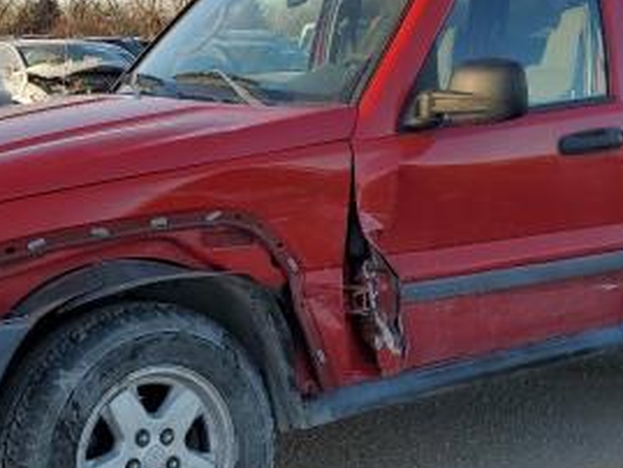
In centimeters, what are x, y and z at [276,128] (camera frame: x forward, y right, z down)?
(359, -10, -31)

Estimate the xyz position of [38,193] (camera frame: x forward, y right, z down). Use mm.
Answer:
(3224, -714, -105)

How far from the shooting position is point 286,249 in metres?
3.59

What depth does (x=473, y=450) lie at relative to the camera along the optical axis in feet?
15.3

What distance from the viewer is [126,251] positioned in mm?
3363

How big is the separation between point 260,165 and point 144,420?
0.79 m

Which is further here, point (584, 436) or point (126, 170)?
point (584, 436)

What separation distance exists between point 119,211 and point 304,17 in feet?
4.23

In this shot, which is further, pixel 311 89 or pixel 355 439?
pixel 355 439

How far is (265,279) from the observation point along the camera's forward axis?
3.57 m

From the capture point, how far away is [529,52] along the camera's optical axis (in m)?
4.15

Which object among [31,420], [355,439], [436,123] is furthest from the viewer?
[355,439]

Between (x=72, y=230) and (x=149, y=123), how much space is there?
0.55 m

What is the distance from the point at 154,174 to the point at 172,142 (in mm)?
125

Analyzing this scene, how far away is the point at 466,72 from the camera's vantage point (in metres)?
3.65

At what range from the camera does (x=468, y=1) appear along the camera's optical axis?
403cm

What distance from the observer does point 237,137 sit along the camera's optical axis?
3.53 metres

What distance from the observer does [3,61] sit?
15.9 metres

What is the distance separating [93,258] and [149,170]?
0.93 ft

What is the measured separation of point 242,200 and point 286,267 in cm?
25

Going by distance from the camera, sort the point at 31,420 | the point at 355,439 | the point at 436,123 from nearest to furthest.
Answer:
1. the point at 31,420
2. the point at 436,123
3. the point at 355,439

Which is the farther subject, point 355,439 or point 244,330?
point 355,439

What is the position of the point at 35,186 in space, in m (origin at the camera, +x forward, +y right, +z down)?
(3.23, -0.72, -0.12)
